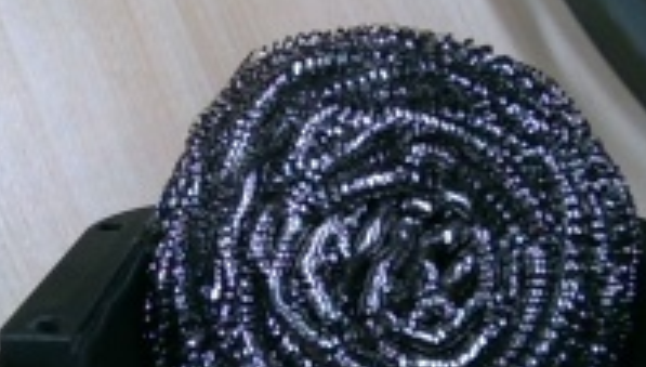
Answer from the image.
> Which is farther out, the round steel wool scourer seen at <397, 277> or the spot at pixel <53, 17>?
The spot at pixel <53, 17>
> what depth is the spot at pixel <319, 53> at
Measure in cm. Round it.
7 cm
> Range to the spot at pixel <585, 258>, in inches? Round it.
3 in
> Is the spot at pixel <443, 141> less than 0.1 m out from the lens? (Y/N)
Y
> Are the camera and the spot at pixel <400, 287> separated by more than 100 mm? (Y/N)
N
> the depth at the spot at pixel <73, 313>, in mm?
65 mm
